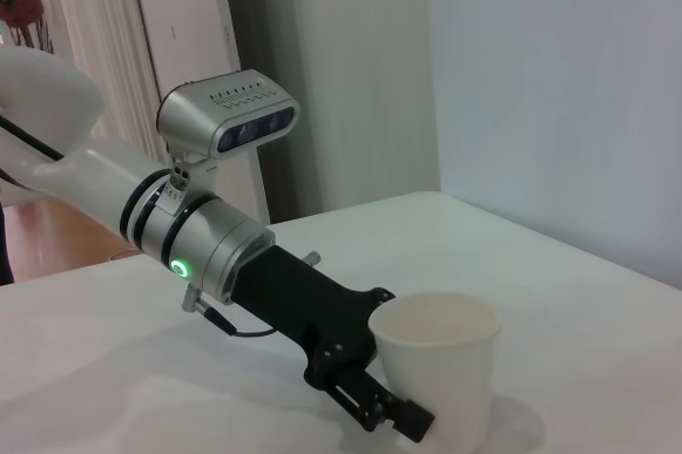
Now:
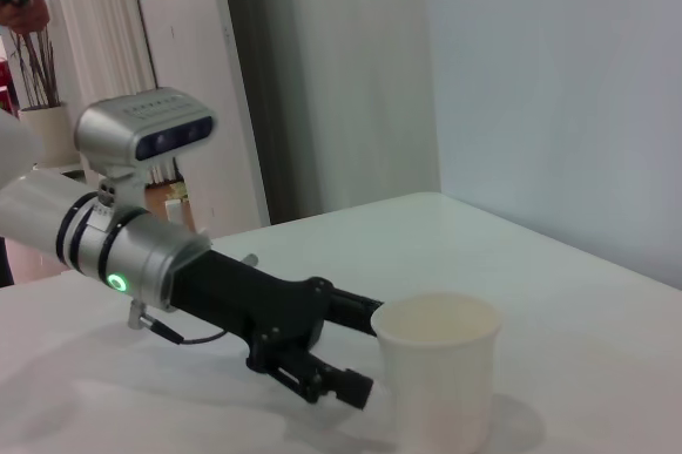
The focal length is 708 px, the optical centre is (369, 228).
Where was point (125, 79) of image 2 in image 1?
[125, 78]
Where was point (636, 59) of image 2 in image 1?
[636, 59]
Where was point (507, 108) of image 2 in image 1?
[507, 108]
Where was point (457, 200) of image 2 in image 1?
[457, 199]
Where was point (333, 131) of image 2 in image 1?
[334, 131]
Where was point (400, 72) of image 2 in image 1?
[401, 71]
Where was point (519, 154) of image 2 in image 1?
[519, 154]
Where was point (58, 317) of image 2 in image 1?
[58, 317]
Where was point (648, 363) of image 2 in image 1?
[648, 363]
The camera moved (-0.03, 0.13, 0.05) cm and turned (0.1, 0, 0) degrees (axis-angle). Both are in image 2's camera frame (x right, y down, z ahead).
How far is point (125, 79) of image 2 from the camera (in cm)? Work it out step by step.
In image 1: (125, 78)
Lens distortion: small
Corrected for the turn = (125, 78) rotated by (-0.1, 0, 0) degrees = (125, 79)
Parallax in x = 125 − 125 = 0 px, too small to triangulate
Depth by eye ≈ 420.6 cm
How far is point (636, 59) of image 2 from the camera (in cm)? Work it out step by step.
In image 1: (636, 59)
Lens distortion: small
Corrected for the turn = (636, 59) rotated by (-0.1, 0, 0) degrees = (636, 60)
Parallax in y = 60 − 59 = 1 px, too small to triangulate
Depth by eye ≈ 62.6 cm
